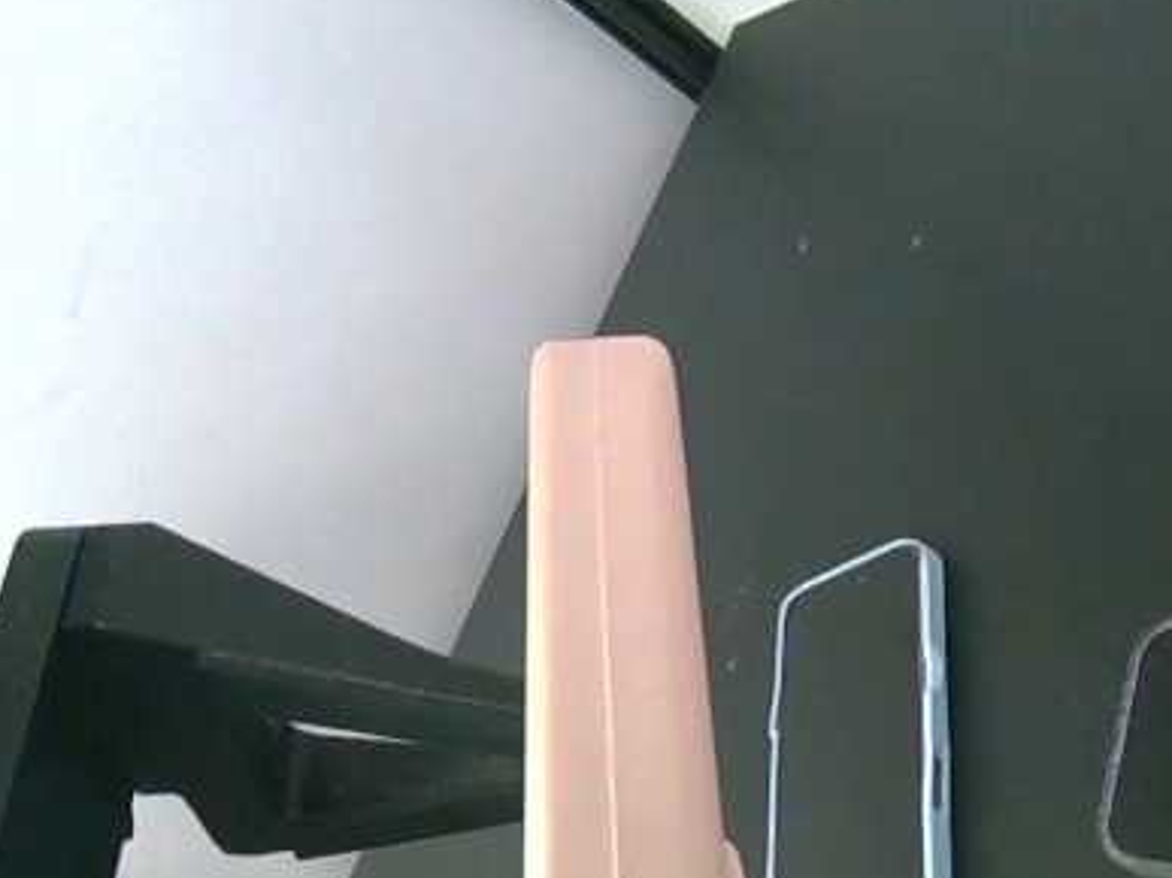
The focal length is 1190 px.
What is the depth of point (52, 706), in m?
0.14
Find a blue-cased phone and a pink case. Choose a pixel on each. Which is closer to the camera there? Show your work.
Blue-cased phone: pixel (864, 755), depth: about 41.7 cm
Pink case: pixel (613, 761), depth: about 8.3 cm
Compare the depths: 8.3 < 41.7
Answer: pink case
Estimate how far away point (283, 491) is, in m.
0.73
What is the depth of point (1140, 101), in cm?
44.6
